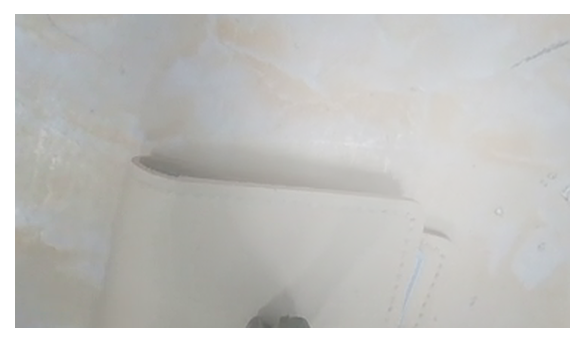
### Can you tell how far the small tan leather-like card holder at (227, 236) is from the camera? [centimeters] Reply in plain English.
That's 15.0 cm.

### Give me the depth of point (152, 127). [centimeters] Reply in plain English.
Its depth is about 14.4 cm.

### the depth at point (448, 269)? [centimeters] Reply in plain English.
16.6 cm from the camera.

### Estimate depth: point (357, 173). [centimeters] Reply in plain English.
15.5 cm, roughly.

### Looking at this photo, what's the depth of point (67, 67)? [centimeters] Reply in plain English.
Somewhere near 13.8 cm.

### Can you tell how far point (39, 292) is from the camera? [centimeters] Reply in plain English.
Close to 15.0 cm.

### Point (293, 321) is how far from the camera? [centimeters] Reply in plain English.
13.7 cm or so.

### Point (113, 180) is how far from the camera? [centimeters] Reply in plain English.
Looks like 14.6 cm.

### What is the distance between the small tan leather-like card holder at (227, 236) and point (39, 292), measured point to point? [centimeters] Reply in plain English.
Estimated: 4.7 cm.

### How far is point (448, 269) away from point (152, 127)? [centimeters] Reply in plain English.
About 8.3 cm apart.

